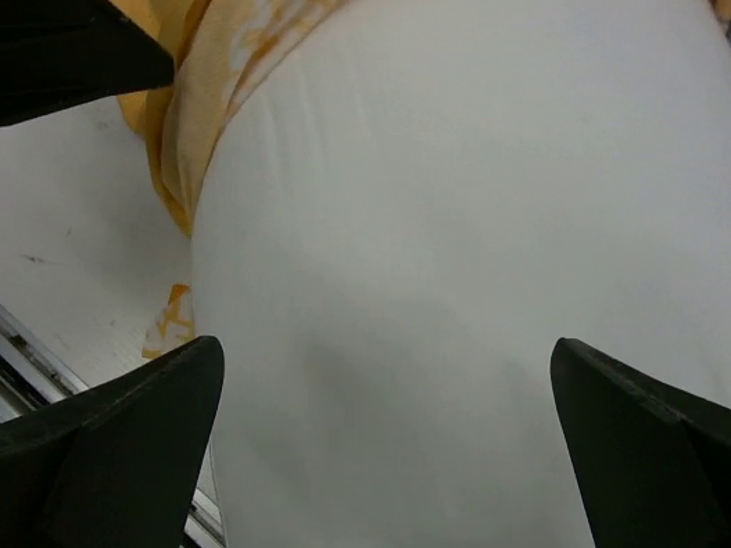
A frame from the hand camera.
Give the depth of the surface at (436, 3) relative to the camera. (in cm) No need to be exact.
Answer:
That's 24 cm.
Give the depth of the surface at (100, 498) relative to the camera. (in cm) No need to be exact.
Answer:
That's 9 cm.
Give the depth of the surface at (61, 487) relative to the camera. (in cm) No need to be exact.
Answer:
That's 8 cm.
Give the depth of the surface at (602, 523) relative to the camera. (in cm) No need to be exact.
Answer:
That's 11 cm.
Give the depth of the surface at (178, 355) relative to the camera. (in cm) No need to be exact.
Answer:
That's 13 cm.
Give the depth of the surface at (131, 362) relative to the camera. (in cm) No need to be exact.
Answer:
That's 38 cm.
